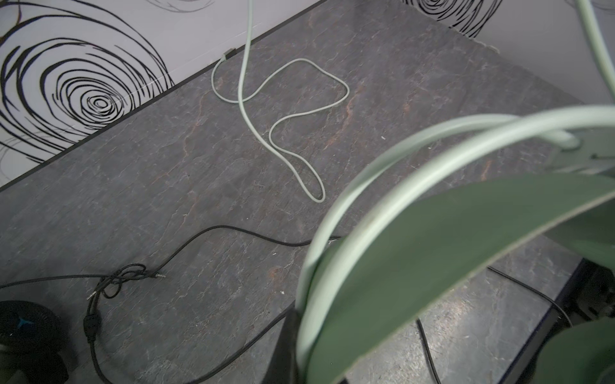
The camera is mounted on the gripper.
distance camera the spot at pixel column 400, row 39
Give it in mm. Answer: The camera is 501 mm from the spot at pixel column 400, row 39.
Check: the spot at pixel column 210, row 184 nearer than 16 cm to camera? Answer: No.
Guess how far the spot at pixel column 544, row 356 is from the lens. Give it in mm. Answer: It's roughly 267 mm from the lens.
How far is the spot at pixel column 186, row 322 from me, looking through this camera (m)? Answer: Estimated at 0.299 m.
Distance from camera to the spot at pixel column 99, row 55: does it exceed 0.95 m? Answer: No.
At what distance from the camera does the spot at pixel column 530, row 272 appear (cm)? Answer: 30.2 cm or so.
